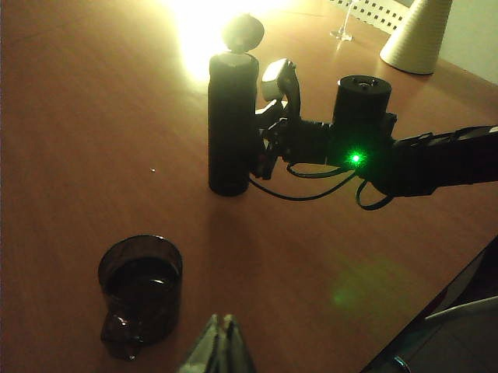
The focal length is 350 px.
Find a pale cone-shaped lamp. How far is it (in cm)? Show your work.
Location: (419, 35)
Edge pixels: (397, 27), (442, 40)
Apparent size = √((442 − 397)² + (40 − 27)²) = 47 px
Actual size ≈ 12.9 cm
Distance from the camera = focal length × actual size / apparent size = 350 × 12.9 / 47 = 96.1 cm
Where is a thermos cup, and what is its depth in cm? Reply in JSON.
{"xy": [232, 125], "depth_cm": 46.5}
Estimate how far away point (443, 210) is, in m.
0.618
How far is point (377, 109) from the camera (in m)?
0.410
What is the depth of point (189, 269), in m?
0.461
